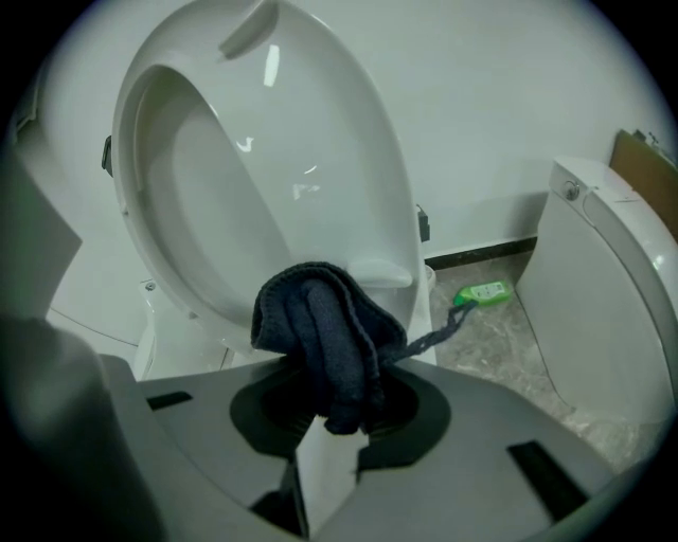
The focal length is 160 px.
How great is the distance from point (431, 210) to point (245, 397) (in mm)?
577

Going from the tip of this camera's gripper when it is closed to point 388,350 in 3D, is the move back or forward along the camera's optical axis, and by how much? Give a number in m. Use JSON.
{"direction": "back", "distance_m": 0.023}

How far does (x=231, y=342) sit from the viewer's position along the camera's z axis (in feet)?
0.774

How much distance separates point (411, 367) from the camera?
7.4cm

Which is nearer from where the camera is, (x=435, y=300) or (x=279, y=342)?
(x=279, y=342)

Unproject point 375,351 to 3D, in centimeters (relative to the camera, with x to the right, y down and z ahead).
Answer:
(1.8, 4.2, 7.8)

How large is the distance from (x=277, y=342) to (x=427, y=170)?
19.84 inches

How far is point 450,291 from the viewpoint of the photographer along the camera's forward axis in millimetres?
585

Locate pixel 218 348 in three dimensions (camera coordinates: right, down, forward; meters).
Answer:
(-0.740, 0.461, 0.767)

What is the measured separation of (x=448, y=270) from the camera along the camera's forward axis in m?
0.643

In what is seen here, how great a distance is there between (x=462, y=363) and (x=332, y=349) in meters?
0.600

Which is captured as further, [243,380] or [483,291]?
[483,291]

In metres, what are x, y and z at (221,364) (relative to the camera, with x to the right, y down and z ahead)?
(-0.739, 0.571, 0.768)

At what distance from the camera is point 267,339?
7.9cm

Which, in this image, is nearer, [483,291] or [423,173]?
[423,173]

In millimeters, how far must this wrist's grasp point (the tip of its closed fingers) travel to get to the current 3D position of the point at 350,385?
39

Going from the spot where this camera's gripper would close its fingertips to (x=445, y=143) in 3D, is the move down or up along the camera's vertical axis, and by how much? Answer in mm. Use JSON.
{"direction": "up", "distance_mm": 383}

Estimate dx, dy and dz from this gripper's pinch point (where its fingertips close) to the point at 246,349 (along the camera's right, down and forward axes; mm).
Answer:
(-159, 82, 131)

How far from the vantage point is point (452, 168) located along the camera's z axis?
1.134 ft

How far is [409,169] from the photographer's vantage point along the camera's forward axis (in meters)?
0.369

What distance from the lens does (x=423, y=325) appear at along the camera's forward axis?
19.6cm

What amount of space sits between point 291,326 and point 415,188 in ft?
1.596

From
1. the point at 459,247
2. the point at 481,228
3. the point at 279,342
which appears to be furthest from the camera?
the point at 459,247

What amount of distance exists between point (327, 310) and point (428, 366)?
0.209 feet

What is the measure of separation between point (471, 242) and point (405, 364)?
0.689m

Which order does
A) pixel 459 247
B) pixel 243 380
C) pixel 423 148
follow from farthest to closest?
pixel 459 247, pixel 423 148, pixel 243 380

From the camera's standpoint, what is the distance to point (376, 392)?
2.81 inches
